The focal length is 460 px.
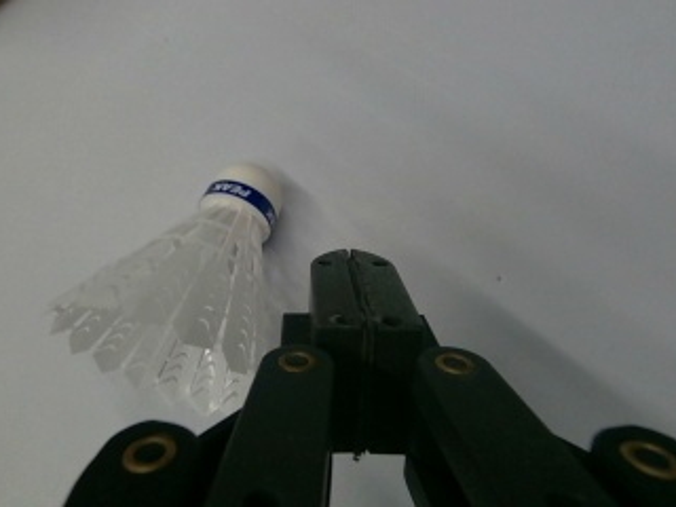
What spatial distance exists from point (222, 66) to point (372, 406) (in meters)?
0.172

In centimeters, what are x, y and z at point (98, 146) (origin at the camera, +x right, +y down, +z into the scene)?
(-10.7, -4.7, 19.5)

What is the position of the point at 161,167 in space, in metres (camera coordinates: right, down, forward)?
(-0.073, -0.035, 0.183)

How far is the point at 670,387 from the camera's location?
0.399 ft

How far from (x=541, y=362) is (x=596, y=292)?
0.025 meters

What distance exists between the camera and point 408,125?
0.167 metres

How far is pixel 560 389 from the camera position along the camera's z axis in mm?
126

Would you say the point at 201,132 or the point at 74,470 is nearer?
the point at 74,470

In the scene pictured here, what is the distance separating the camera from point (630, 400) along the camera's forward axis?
0.122m

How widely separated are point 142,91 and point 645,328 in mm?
209

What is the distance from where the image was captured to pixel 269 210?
145 mm

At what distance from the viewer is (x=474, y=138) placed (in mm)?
160

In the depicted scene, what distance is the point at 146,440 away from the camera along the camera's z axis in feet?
0.182

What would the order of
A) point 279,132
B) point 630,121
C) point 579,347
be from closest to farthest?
1. point 579,347
2. point 630,121
3. point 279,132

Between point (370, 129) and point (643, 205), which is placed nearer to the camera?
point (643, 205)

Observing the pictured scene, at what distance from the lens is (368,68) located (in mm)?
181

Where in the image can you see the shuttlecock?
[182,307]

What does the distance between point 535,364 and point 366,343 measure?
0.074m
